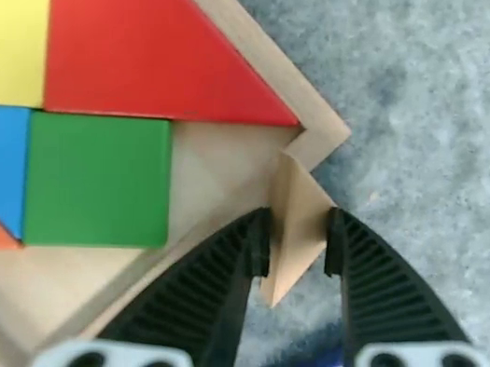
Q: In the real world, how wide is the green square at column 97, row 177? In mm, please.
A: 35 mm
